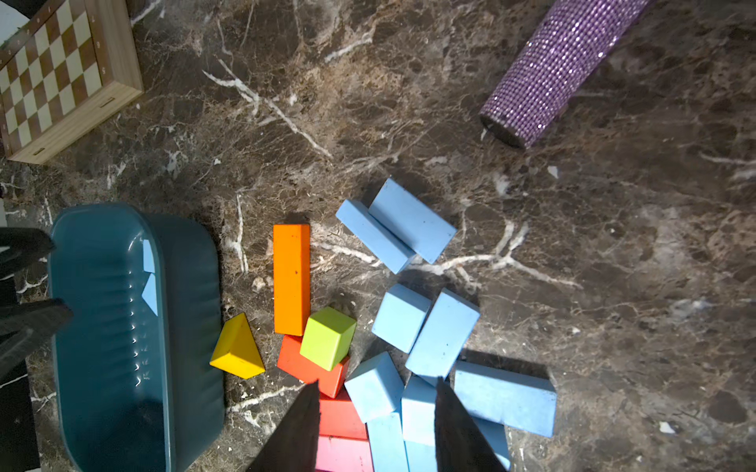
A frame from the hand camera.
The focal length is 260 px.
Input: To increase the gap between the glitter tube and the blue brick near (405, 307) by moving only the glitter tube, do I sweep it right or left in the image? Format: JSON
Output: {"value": "right"}
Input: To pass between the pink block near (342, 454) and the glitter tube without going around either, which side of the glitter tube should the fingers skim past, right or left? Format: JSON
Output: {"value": "left"}
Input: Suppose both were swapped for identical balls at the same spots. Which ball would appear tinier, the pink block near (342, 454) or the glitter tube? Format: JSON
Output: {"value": "the pink block"}
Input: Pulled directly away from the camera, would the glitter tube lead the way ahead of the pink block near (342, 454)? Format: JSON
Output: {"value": "no"}
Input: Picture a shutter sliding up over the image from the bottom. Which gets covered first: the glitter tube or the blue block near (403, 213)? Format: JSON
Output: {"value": "the blue block"}
